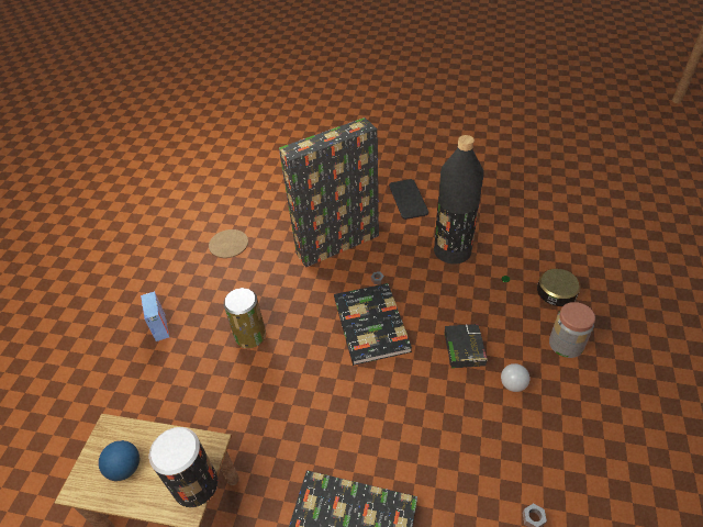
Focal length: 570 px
From where the picture was taken, the ball at (119, 460) is about 81.6 cm away.
From where the picture was taken, the book at (371, 324) is about 119.2 cm away.
From where the picture was taken, point (644, 335) is about 116.1 cm away.
From where the picture was taken, the box at (155, 316) is about 115.3 cm away.
